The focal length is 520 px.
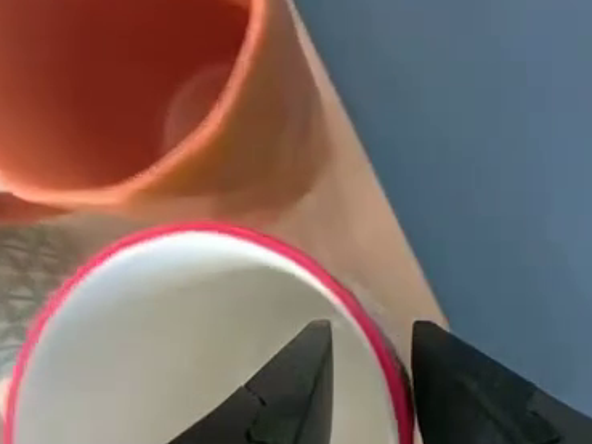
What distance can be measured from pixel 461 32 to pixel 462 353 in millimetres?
207

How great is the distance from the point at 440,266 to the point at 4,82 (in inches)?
7.13

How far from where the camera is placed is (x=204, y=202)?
0.506 ft

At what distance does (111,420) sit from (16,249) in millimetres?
92

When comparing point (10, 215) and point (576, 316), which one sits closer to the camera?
point (10, 215)

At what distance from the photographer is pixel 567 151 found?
0.748ft

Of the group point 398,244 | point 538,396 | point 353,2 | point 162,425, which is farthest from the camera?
point 353,2

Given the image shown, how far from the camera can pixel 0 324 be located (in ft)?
0.60

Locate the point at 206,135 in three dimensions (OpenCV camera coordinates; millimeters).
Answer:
(-20, -20, 122)

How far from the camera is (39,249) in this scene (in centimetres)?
20.5

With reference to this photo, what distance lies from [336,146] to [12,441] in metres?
0.15

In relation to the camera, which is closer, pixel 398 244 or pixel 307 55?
pixel 398 244

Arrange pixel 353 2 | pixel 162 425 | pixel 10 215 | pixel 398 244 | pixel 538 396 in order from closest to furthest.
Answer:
pixel 538 396 → pixel 162 425 → pixel 10 215 → pixel 398 244 → pixel 353 2

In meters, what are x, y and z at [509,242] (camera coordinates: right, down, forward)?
(0.096, 0.009, 0.229)

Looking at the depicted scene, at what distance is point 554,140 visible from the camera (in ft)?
0.76

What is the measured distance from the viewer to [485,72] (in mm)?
244

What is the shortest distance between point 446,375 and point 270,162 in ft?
0.34

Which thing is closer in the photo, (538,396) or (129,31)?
(538,396)

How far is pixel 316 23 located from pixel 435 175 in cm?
10.2

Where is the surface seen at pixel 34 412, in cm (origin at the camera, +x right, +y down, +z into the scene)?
(-5.9, 4.3, 11.7)

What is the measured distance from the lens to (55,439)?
120 mm

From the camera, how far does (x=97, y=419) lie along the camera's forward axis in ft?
0.42

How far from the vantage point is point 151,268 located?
0.12 meters
